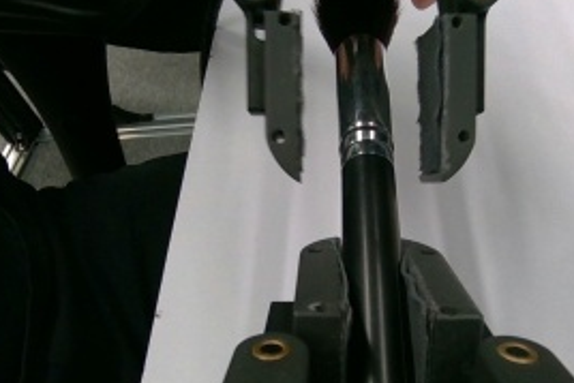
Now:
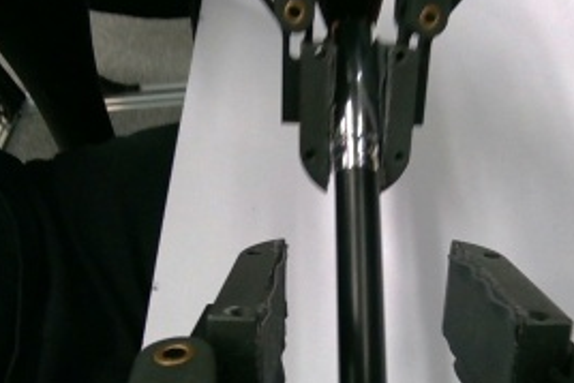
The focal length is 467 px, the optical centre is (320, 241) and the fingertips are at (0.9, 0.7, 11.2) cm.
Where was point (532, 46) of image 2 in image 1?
[529, 83]
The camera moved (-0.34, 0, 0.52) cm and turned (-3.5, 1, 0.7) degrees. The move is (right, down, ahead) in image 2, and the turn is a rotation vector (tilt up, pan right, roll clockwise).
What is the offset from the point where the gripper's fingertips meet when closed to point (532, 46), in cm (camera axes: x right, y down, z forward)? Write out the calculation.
In image 1: (529, 83)
Lens distortion: small
Corrected for the turn = (529, 83) rotated by (3.5, -1, -0.7) degrees = (522, 49)
Parallax in x = 522 - 532 = -10 px
Pixels from centre = 522 - 320 = 202 px
Depth = (focal length * move right - pixels from centre * move ahead) / parallax = (467 * (-0.34) - 202 * 0.52) / (-10) = (-158.78 - 105.04) / (-10) = -263.82 / (-10) = 26.4 cm
Right of the camera ~ 12.1 cm
Down from the camera ~ -11.2 cm
Offset = (right, down, depth) - fingertips = (12.1, -11.2, 26.4) - (0.9, 0.7, 11.2) = (11.2, -11.9, 15.2) cm
If I closed now, would that point be between the fingertips? no
